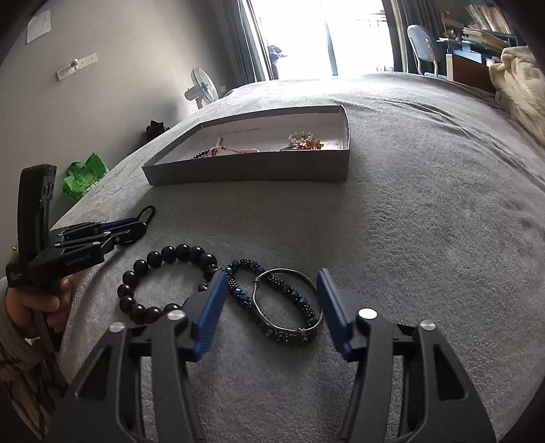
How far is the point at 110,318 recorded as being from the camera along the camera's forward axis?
0.380 ft

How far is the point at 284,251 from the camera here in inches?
6.08

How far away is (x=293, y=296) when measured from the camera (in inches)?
4.92

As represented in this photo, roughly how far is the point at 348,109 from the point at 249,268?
0.421 metres

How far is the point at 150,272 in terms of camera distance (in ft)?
0.516

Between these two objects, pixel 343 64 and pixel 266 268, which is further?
pixel 343 64

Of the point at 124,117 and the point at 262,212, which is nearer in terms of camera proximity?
the point at 262,212

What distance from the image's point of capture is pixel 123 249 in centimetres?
18.7

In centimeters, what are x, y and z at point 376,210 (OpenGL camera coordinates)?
(9.1, 1.1, -16.3)

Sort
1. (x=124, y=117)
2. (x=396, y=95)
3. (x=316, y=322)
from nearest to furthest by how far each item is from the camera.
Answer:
(x=316, y=322), (x=396, y=95), (x=124, y=117)

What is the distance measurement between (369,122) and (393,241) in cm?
27.5

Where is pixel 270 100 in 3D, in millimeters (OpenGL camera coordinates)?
(3, 386, -575)

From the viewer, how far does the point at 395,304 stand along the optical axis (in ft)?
0.342

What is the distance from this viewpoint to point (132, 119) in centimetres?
121.6

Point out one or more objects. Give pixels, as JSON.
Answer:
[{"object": "thin metal bangle", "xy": [289, 272]}, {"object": "green bag", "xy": [84, 177]}, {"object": "blue beaded bracelet", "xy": [292, 296]}]

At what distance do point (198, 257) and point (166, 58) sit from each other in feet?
6.850

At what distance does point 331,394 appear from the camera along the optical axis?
3.02 inches

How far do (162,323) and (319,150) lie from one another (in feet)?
0.602
